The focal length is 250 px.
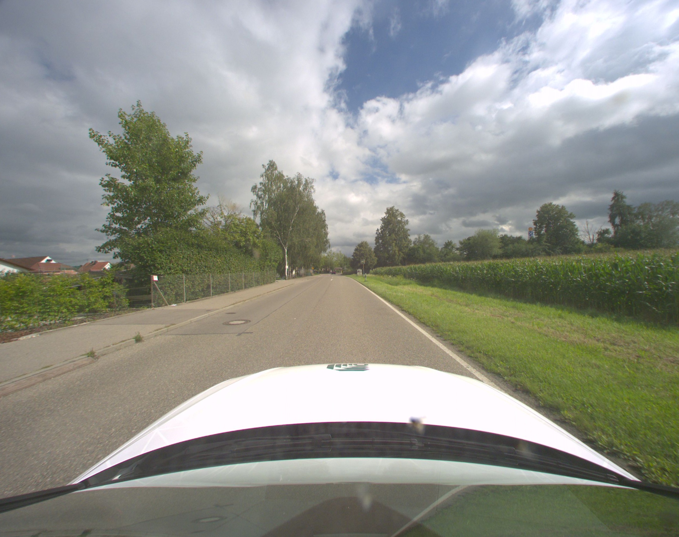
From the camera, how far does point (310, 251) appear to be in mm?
39394

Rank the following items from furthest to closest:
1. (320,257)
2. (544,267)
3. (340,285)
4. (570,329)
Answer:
(320,257)
(340,285)
(544,267)
(570,329)

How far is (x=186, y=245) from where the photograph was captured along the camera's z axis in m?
12.0

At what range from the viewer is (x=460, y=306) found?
402 inches

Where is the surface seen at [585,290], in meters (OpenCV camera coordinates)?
(8.95, 0.87, 9.41)

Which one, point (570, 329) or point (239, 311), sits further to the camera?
point (239, 311)

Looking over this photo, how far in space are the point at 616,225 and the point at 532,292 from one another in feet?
338

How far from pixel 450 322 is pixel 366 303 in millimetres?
4695

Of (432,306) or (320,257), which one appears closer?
(432,306)

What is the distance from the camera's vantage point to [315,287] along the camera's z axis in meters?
21.2

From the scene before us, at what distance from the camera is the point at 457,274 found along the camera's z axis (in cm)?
1898

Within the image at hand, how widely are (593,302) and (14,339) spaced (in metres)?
16.5

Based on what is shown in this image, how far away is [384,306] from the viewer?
9.90 m

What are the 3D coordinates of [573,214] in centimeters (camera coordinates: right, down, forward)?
(6953, -1570, 7709)

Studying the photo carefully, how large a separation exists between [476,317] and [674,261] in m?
6.74

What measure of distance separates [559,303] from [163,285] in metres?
16.2

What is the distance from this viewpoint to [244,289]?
19.0 meters

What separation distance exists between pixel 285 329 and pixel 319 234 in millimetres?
35957

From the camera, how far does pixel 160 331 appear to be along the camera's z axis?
6.26 m

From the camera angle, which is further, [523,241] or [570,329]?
[523,241]

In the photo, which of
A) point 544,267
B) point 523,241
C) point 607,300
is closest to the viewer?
point 607,300

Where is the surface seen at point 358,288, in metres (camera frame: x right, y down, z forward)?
(1.07, 1.62, 18.99)

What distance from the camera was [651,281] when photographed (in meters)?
7.10
